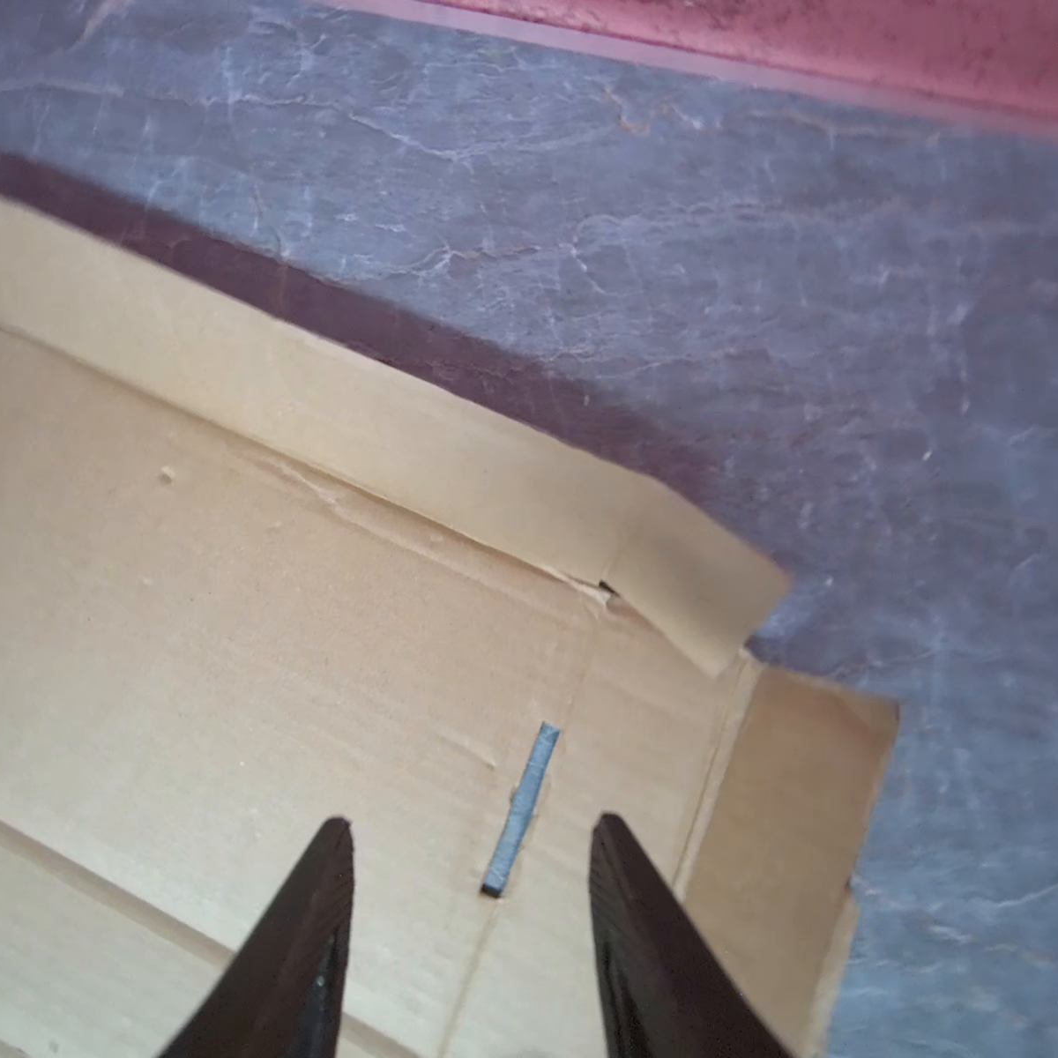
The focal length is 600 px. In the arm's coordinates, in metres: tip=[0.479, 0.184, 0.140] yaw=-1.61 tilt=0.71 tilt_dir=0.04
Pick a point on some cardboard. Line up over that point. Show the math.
Cardboard: pixel (230, 592)
Spot straight below the gripper: (481, 750)
Offset right in the picture ≈ -0.095 m
Offset up in the picture ≈ 0.053 m
Picture right, in the arm's axes = (cos(yaw), sin(yaw)) = (cos(-1.61), sin(-1.61)) = (-0.039, -0.999)
Picture up, in the arm's axes = (-sin(yaw), cos(yaw)) = (0.999, -0.039)
Move = offset right × picture right + offset up × picture up = -0.095 × (-0.039, -0.999) + 0.053 × (0.999, -0.039) = (0.057, 0.093) m
Target = tip + move = (0.479, 0.184) + (0.057, 0.093) = (0.536, 0.277) m
Length of the move = √(0.057² + 0.093²) = 0.109 m
Lined up already (within 0.02 m)? 0.109 ≥ 0.02, so no
